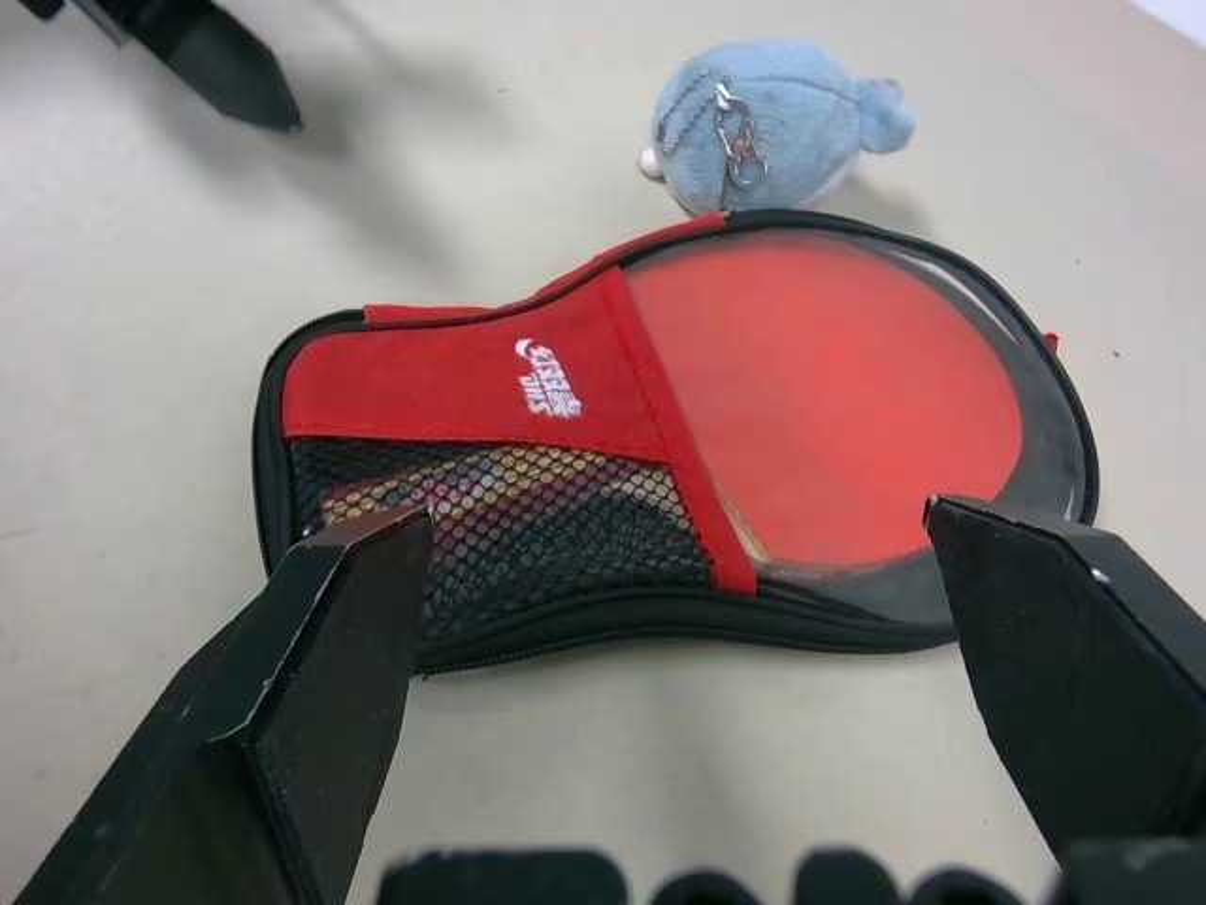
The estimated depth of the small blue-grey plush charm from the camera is 0.249 metres.
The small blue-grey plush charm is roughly 0.058 metres across.
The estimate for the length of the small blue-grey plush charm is 0.090 metres.
